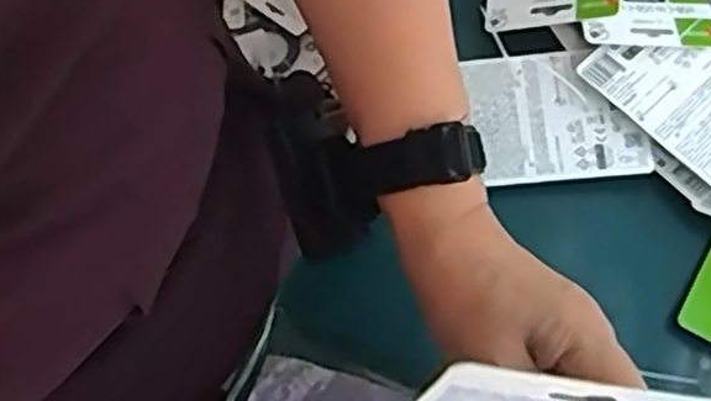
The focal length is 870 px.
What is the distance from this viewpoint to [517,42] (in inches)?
23.89

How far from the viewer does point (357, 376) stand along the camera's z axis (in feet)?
1.850

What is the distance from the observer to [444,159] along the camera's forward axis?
352mm

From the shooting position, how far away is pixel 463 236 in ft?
1.196

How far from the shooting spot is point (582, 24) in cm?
60.5

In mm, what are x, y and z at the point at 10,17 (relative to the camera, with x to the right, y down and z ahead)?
(-78, -42, 203)

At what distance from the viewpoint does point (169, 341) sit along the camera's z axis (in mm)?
477

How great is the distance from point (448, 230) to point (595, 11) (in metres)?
0.304

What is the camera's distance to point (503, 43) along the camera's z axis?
602 millimetres

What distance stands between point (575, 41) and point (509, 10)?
0.054 meters

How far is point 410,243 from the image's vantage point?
37.0 centimetres

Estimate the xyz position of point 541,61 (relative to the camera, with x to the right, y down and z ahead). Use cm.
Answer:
(13.6, -10.1, 61.2)

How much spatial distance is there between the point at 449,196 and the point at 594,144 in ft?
0.856

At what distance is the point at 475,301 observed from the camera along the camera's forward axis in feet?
1.171

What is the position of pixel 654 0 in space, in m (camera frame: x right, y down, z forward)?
(0.222, -0.148, 0.613)
